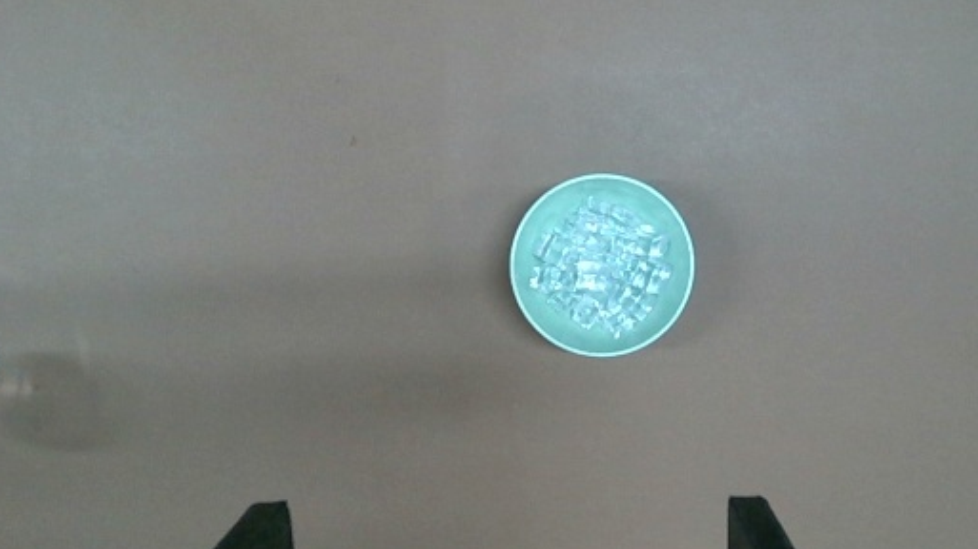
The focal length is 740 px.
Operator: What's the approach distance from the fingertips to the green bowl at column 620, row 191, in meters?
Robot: 0.403 m.
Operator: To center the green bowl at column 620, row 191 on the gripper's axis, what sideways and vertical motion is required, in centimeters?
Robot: Right 6.1 cm, up 5.2 cm.
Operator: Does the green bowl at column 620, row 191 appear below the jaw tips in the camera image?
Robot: No.
